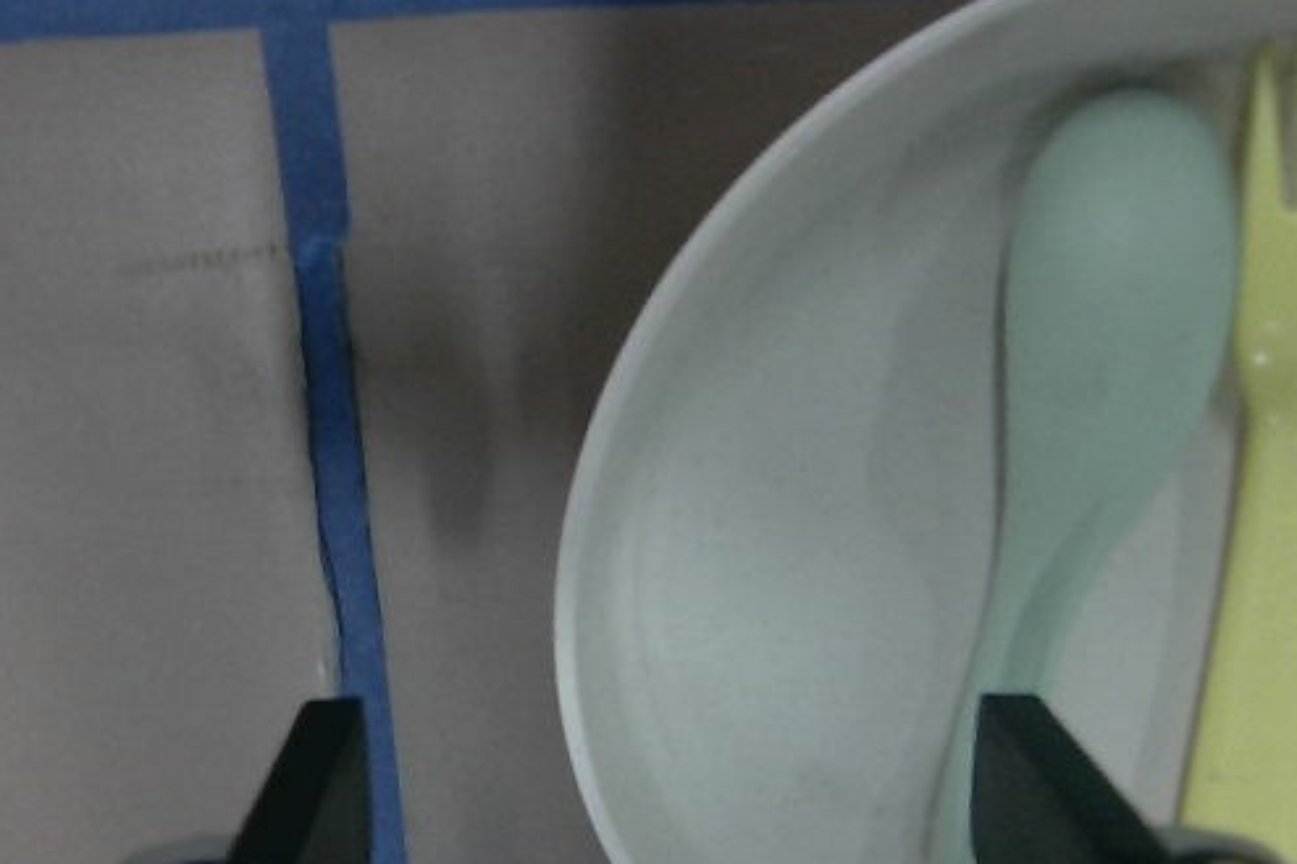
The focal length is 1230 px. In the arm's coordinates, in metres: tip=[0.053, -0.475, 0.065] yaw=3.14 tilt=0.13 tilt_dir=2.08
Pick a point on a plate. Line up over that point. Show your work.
Plate: pixel (781, 529)
Where the gripper would land: (637, 578)
Offset right in the image ~ 0.026 m
Offset up in the image ~ 0.006 m
Image right, in the arm's axes = (cos(yaw), sin(yaw)) = (cos(3.14), sin(3.14)) = (-1.000, 0.002)
Image up, in the arm's axes = (-sin(yaw), cos(yaw)) = (-0.002, -1.000)
Move = offset right * image right + offset up * image up = 0.026 * (-1.000, 0.002) + 0.006 * (-0.002, -1.000) = (-0.026, -0.006) m
Goal = tip + move = (0.053, -0.475) + (-0.026, -0.006) = (0.027, -0.481) m
Length of the move = sqrt((-0.026)**2 + (-0.006)**2) = 0.027 m
Lined up before moving (within 0.02 m)? 0.027 >= 0.02, so no
